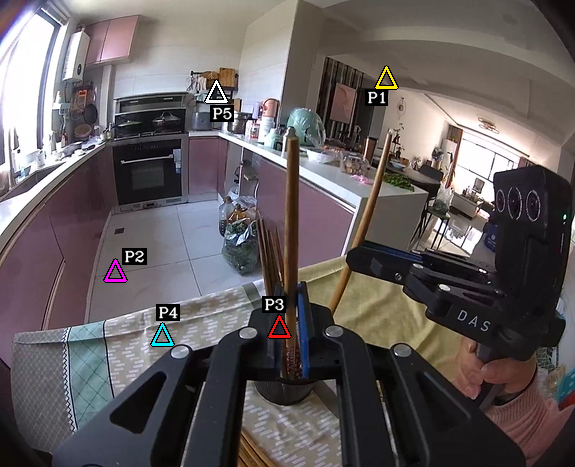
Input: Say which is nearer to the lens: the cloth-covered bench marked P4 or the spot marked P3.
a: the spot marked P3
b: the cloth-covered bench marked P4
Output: a
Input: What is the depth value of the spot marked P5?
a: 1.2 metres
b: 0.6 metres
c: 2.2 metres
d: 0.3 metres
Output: c
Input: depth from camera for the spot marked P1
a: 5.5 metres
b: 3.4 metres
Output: b
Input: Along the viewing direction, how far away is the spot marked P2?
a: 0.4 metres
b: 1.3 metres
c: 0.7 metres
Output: b
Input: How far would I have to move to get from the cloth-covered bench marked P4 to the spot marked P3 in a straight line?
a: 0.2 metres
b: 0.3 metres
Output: b
